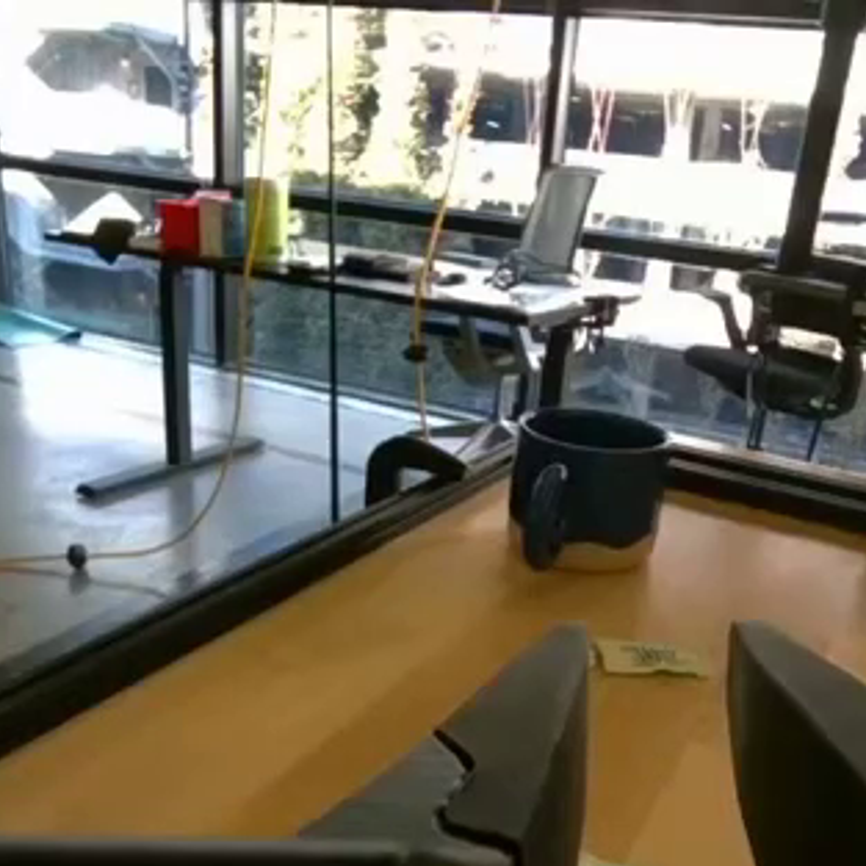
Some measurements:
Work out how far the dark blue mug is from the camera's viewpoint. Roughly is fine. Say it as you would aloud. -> five hundred sixty-seven millimetres
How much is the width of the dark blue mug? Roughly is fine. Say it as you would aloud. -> ninety-nine millimetres
